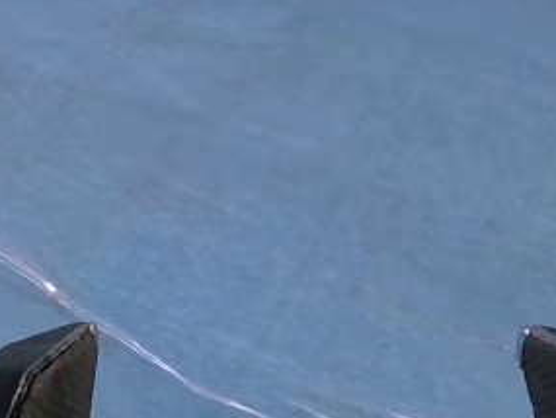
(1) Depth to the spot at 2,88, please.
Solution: It's about 217 mm away.
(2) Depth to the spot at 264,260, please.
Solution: It's about 175 mm away.
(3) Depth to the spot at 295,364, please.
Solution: It's about 155 mm away.
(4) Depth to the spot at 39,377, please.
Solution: It's about 78 mm away.
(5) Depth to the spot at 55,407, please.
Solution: It's about 81 mm away.
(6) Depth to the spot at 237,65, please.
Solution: It's about 229 mm away.
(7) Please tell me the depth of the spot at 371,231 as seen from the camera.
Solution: Depth: 184 mm.
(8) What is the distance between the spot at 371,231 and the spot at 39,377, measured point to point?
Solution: They're about 116 mm apart.
